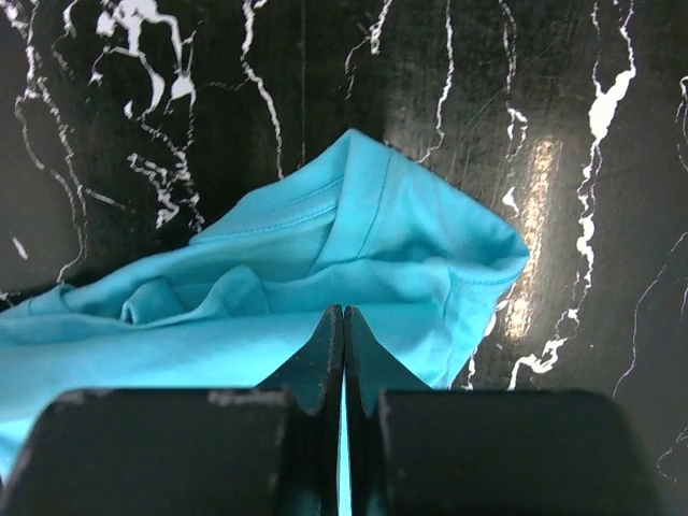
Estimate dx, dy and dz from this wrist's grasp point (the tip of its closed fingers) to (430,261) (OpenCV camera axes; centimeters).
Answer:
(3.6, -2.0, 2.8)

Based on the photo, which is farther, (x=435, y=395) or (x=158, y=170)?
(x=158, y=170)

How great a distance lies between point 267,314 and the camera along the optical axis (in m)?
0.191

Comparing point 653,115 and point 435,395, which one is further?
point 653,115

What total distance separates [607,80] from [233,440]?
201 mm

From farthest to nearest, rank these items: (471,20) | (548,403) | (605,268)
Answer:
(605,268) > (471,20) > (548,403)

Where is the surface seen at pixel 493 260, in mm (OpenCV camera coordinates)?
(63, -1, 182)

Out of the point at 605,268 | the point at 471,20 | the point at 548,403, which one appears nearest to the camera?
the point at 548,403

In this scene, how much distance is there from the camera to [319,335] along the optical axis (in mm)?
113

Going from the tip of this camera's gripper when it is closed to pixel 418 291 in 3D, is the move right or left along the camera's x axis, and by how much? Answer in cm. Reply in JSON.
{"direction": "right", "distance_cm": 3.2}

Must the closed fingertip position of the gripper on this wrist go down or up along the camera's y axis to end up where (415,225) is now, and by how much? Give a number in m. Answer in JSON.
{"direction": "up", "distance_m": 0.035}

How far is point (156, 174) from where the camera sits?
18.0 cm

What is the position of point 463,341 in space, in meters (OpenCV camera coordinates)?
(0.054, 0.037, 0.198)

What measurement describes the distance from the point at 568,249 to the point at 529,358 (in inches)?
2.42

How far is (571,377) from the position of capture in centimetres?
22.6

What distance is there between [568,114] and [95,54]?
0.193 m

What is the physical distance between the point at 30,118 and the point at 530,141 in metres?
0.209

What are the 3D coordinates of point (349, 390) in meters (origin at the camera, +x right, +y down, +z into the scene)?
(0.000, 0.024, 0.080)

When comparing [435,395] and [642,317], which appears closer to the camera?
[435,395]

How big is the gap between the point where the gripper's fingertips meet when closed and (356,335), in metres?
0.037

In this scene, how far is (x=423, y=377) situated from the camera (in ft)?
0.586

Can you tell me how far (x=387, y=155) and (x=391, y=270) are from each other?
0.048 m

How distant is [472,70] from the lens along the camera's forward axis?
168 mm

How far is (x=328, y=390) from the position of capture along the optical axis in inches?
3.05

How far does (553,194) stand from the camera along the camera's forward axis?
7.40 inches

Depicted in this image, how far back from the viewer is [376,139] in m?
0.177
